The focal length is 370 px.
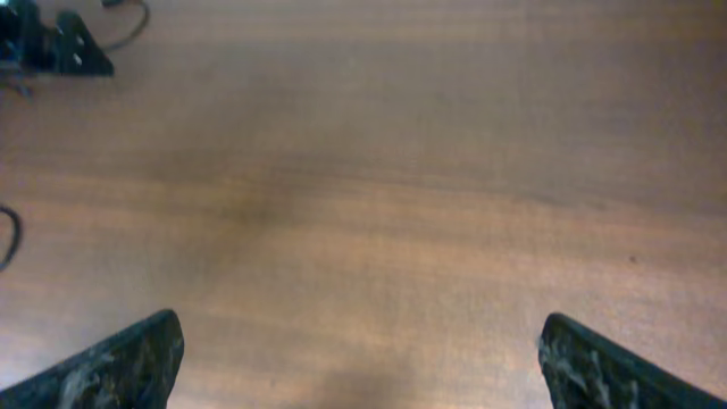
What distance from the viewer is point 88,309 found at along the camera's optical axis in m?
0.452

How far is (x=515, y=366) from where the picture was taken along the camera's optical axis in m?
0.367

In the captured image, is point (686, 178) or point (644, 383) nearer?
point (644, 383)

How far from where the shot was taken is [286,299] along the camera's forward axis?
426 mm

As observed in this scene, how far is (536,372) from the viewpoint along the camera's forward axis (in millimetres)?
362

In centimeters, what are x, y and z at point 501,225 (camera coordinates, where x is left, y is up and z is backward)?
(-16.5, -2.6, -43.0)

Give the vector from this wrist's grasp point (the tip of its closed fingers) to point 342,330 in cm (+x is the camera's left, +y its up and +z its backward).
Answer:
(1.9, -10.4, -30.9)

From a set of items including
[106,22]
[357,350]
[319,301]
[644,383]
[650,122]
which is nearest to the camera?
[644,383]

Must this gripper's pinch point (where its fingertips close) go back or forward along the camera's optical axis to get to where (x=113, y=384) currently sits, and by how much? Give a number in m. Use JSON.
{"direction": "back", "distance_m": 0.024}

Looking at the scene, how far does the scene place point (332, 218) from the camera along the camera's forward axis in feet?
1.517

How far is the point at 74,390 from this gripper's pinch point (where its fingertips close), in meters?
0.058

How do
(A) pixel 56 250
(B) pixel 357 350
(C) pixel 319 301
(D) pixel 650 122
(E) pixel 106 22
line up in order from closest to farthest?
1. (B) pixel 357 350
2. (C) pixel 319 301
3. (D) pixel 650 122
4. (A) pixel 56 250
5. (E) pixel 106 22

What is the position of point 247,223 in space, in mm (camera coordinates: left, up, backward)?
(146, -26, -474)

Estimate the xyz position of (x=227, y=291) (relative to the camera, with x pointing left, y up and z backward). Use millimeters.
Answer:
(158, -105, -439)

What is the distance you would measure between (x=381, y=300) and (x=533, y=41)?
0.439 metres

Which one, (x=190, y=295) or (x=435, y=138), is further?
(x=435, y=138)

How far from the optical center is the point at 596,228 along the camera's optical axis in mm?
414

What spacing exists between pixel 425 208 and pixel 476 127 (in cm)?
13.7

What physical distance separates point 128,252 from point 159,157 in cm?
14.6

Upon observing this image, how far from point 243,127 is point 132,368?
0.505 metres

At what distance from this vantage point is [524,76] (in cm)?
51.7

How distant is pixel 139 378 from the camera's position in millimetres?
79

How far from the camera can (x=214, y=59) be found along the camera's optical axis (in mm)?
615

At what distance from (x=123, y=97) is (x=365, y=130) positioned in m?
0.416

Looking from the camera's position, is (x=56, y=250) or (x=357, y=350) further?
(x=56, y=250)

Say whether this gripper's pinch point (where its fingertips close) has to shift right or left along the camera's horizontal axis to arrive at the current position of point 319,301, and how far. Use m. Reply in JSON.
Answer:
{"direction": "left", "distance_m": 0.046}

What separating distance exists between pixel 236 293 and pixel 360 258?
0.501 feet
